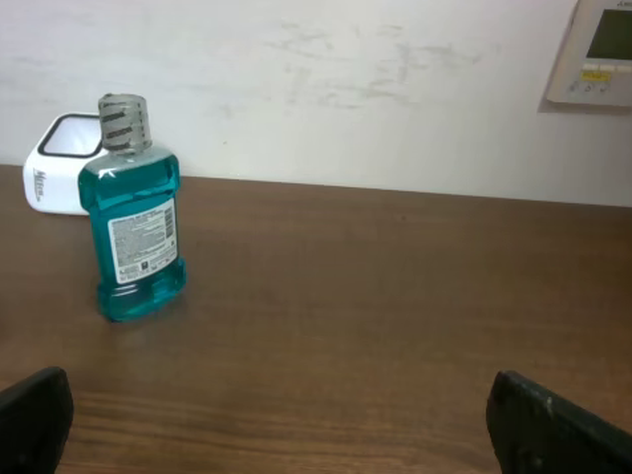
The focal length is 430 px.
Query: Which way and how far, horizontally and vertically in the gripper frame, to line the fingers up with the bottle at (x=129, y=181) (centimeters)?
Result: 10.7 centimeters left and 2.2 centimeters down
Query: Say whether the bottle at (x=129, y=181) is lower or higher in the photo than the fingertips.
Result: higher
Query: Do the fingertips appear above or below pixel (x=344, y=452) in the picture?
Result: above
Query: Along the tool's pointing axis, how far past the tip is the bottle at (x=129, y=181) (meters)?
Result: approximately 0.220 meters
